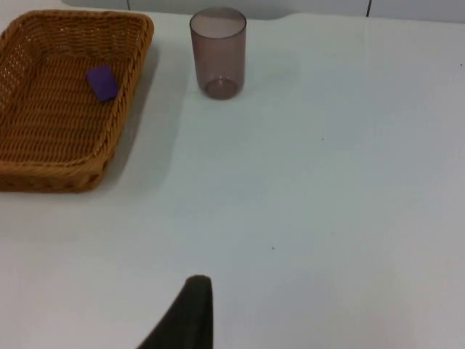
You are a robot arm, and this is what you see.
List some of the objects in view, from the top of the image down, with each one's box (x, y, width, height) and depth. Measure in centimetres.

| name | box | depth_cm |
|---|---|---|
| translucent plastic cup | [190, 7, 56, 93] | 58.0 |
| brown wicker basket | [0, 10, 153, 182] | 54.6 |
| purple block | [86, 65, 32, 37] | 57.1 |

